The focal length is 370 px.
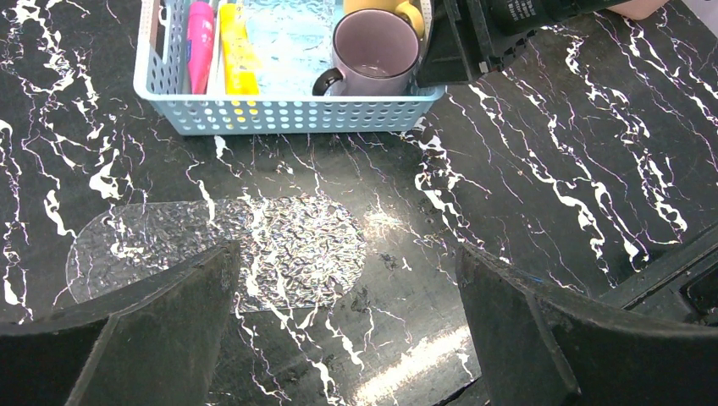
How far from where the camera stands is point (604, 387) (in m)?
0.06

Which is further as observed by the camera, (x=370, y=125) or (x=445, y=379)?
(x=370, y=125)

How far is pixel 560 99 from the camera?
1.570 feet

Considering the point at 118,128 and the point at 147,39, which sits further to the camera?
the point at 118,128

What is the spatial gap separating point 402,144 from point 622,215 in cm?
27.8

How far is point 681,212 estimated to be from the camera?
444 millimetres

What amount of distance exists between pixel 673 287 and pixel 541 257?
160 mm

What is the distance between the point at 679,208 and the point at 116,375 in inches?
23.04

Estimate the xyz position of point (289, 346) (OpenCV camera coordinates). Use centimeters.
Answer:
(-6.0, 13.6, 35.4)

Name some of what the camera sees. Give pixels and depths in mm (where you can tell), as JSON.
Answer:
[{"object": "clear tray", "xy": [298, 249]}, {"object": "pink tube", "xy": [200, 43], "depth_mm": 419}, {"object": "blue basket", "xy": [288, 115], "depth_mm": 377}]

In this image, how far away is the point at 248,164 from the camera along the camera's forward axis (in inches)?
16.04

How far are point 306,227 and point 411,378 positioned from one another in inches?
7.24

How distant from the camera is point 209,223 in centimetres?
38.3

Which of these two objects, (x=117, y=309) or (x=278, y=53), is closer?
(x=117, y=309)

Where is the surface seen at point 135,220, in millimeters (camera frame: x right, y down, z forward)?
(-225, 14, 376)

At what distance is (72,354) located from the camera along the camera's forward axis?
0.06 meters

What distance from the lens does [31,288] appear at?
34.7 centimetres

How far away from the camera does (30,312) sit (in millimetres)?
341
